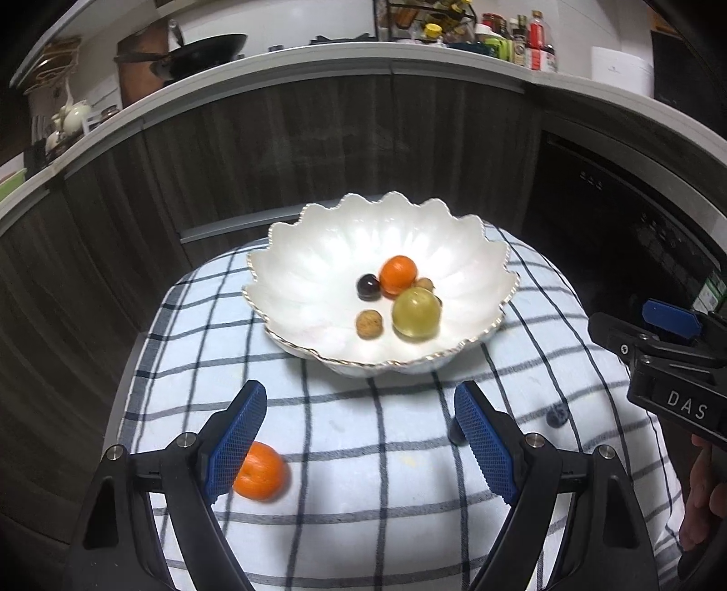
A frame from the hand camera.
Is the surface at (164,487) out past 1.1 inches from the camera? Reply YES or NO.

YES

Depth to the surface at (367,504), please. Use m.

0.168 metres

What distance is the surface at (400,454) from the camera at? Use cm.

19.6 centimetres

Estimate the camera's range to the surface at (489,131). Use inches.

21.2 inches

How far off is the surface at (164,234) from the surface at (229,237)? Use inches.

7.8 inches

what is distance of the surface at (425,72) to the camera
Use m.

0.433 metres

